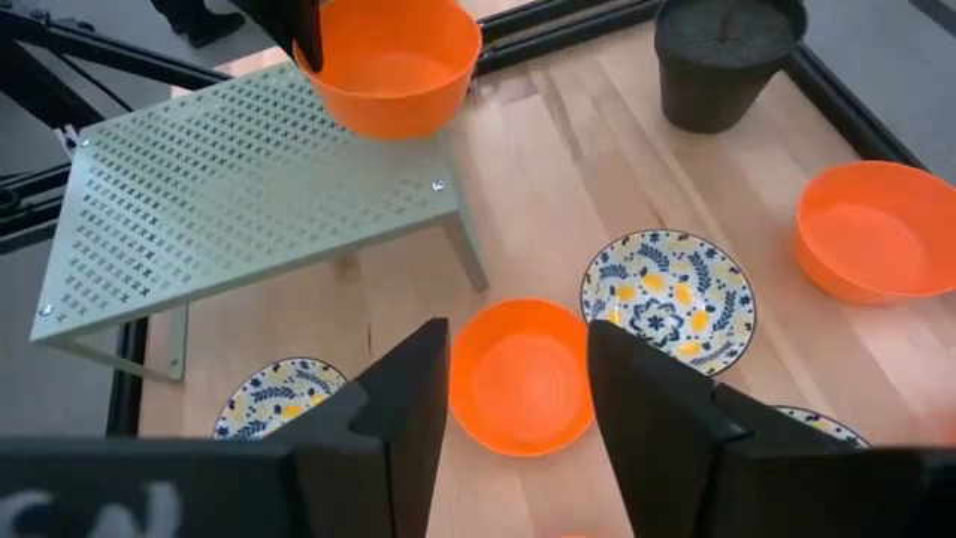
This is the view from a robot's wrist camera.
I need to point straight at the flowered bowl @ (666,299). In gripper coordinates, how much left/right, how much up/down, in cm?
right: 14.9, then down: 11.1
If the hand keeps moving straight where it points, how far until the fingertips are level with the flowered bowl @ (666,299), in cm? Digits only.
27.7
